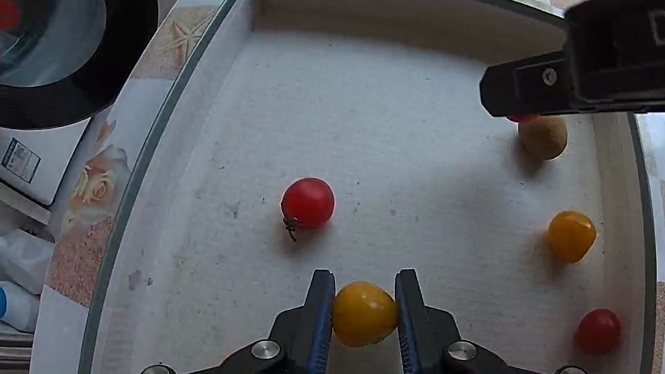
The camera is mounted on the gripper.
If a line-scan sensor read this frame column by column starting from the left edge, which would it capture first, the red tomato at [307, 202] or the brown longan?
the red tomato
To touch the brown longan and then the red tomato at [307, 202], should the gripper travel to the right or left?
left
